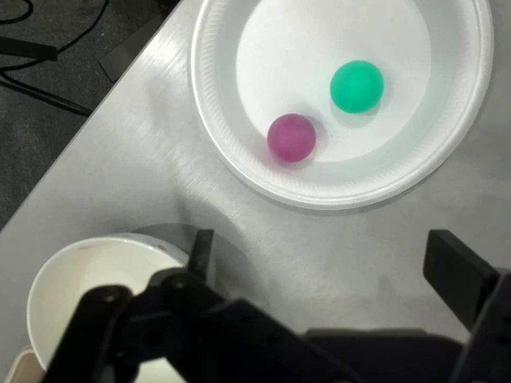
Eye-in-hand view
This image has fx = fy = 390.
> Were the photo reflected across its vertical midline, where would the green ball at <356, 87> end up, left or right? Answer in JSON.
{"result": "left"}
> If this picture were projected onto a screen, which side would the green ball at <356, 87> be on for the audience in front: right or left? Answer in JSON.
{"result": "right"}
